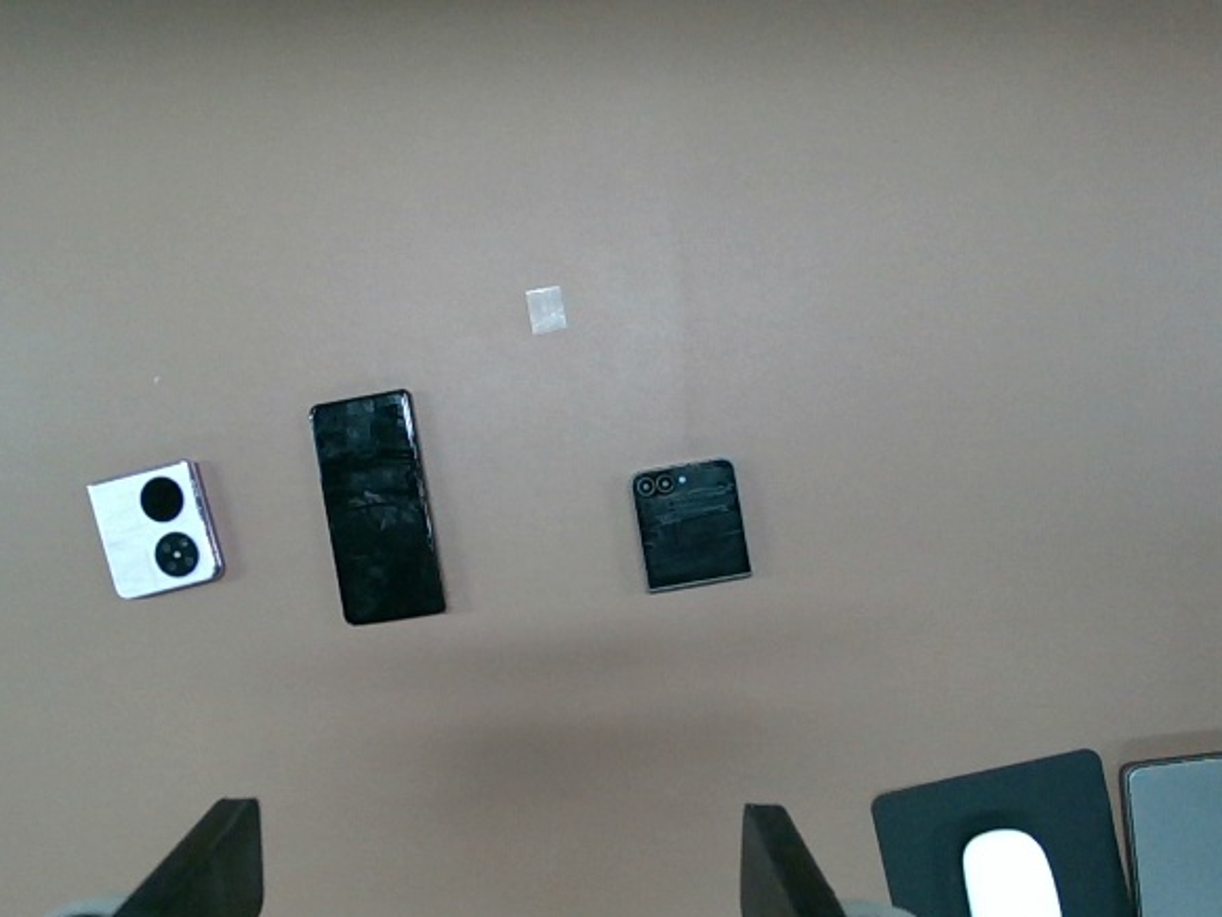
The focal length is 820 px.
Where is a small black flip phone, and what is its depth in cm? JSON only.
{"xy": [690, 528], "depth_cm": 55.7}
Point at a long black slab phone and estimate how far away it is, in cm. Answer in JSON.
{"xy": [379, 510], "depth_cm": 56.7}
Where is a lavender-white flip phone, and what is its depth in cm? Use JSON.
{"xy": [154, 531], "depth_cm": 56.7}
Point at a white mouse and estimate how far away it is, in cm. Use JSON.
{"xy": [1008, 901], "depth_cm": 55.2}
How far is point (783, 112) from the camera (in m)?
0.541
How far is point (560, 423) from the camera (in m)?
0.564
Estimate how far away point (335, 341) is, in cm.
56.7
